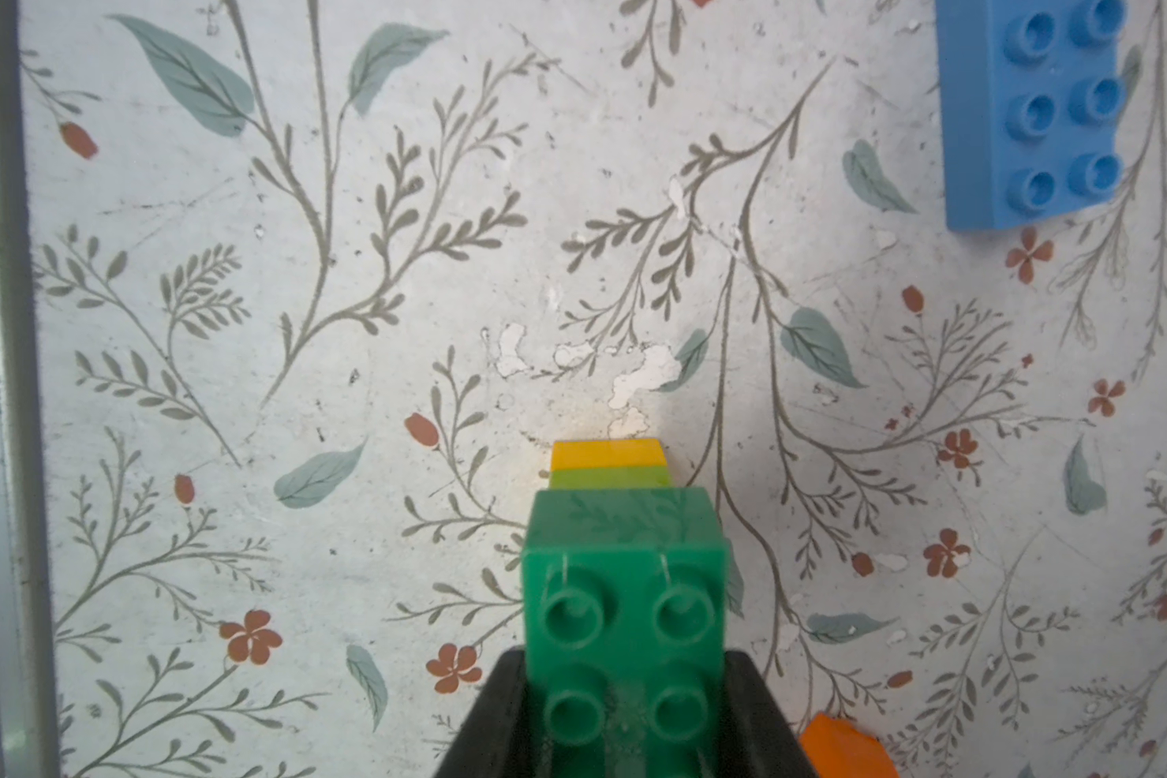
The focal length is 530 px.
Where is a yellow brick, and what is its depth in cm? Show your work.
Position in the image: (574, 457)
Edges: (553, 456), (663, 451)
Size in the image = sqrt((663 - 553)**2 + (456 - 451)**2) = 110 px
True size ~ 3.2 cm
Depth = focal length * true size / size in the image = 530 * 3.2 / 110 = 15.4 cm
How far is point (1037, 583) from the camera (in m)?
0.19
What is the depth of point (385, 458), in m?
0.16
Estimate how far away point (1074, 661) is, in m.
0.20
